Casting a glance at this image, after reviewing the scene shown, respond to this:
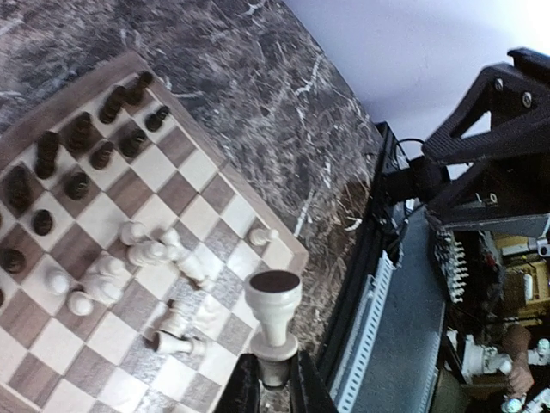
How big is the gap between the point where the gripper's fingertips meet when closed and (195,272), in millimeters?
140

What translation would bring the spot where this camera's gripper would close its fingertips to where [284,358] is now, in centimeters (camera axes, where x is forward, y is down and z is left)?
(-1.2, -0.9, -0.3)

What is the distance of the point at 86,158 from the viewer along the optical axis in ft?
0.61

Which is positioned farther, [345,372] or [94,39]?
[345,372]

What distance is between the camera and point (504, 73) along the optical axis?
0.11m

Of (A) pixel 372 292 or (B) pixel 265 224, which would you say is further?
(A) pixel 372 292

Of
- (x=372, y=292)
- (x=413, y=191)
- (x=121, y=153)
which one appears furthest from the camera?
(x=413, y=191)

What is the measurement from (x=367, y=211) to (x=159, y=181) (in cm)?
38.2

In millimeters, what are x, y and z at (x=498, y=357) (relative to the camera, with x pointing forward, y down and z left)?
(713, 520, -804)

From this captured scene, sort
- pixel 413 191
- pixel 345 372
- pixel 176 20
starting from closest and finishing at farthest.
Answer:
pixel 176 20
pixel 345 372
pixel 413 191

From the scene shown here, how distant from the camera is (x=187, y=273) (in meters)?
0.22

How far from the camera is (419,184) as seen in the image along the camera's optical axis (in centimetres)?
47.1

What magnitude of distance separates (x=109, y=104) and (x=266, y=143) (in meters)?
0.21

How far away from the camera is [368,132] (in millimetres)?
588

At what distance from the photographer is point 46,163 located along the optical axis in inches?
5.68

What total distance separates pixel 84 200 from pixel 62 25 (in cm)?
19.2

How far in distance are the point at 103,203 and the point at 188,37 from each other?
0.787ft

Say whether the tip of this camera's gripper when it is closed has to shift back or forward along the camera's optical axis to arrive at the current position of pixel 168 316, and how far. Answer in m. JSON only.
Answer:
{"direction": "forward", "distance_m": 0.115}

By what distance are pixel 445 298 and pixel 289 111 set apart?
0.73 metres

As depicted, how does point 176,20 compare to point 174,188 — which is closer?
point 174,188

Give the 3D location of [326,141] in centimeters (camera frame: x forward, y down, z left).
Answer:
(45.9, -10.6, -9.3)

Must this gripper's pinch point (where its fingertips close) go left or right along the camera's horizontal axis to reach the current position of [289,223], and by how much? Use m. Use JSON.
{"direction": "right", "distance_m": 0.024}

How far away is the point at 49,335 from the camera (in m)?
0.14

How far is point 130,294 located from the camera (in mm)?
191

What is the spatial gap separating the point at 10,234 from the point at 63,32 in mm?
203

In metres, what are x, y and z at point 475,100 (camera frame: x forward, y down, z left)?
(0.124, -0.058, -0.111)

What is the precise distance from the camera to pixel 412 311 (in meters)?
0.56
